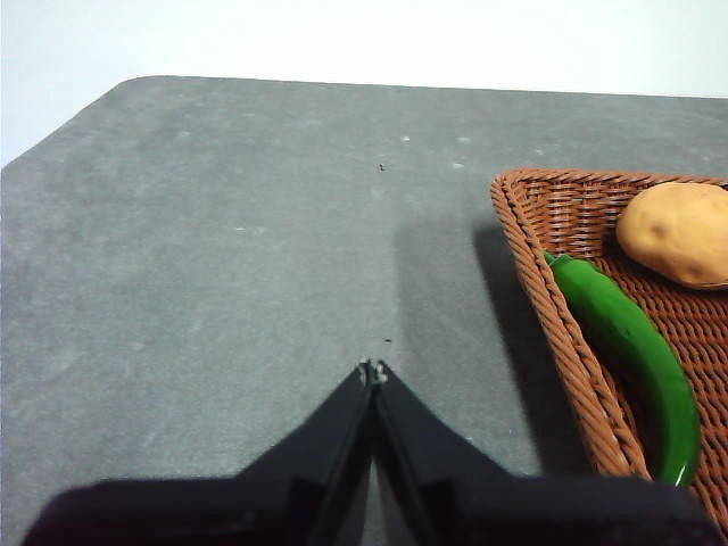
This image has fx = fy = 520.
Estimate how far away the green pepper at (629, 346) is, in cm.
27.2
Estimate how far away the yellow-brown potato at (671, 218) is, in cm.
32.9
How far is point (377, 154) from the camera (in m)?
0.529
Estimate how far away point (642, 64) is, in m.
0.724
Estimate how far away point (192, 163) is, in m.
0.490
